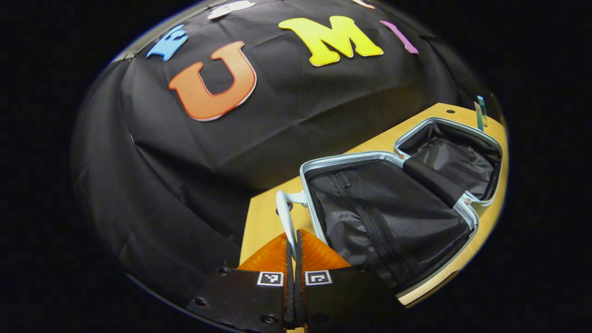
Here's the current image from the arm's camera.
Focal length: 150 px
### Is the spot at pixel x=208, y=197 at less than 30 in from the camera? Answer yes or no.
yes

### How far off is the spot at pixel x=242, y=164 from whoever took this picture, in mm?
420 mm

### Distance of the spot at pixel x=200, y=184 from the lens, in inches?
16.3 in

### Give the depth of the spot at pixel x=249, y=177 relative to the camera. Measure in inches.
17.6 in

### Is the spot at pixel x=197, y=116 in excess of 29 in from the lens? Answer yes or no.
no

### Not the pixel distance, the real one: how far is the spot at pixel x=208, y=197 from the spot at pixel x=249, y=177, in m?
0.175 m

